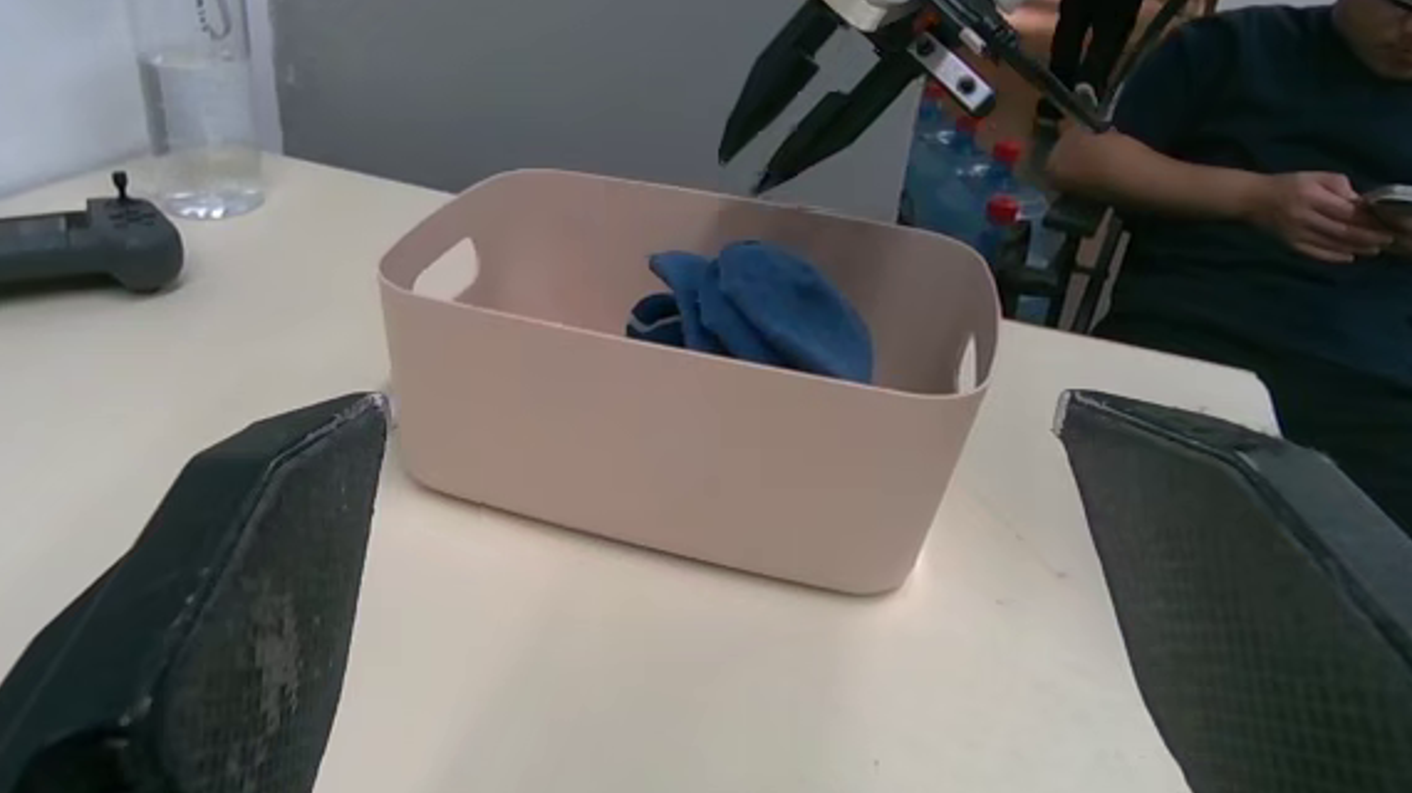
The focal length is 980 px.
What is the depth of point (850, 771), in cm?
29.7
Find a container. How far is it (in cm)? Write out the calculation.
Pixel: (791, 477)
Opposite edges: (384, 303), (968, 430)
Size in pixels = sqrt((968 - 384)**2 + (430 - 303)**2) = 598 px
Physical size ~ 21.1 cm
Distance = focal length * physical size / size in pixels = 980 * 21.1 / 598 = 34.6 cm
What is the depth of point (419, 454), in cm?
39.4
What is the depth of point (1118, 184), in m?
1.12
